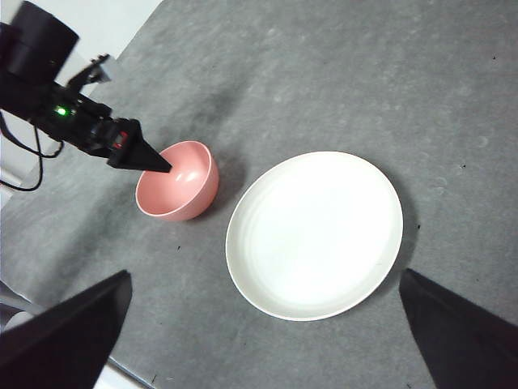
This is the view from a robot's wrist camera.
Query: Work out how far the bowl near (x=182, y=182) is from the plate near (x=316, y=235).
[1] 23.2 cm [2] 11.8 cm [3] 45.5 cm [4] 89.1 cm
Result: [1] 23.2 cm
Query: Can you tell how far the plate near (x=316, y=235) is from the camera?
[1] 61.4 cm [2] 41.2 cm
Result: [2] 41.2 cm
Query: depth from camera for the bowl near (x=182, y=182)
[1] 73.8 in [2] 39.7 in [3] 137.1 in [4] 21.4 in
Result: [4] 21.4 in
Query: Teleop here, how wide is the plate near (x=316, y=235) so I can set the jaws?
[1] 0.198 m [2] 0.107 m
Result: [1] 0.198 m
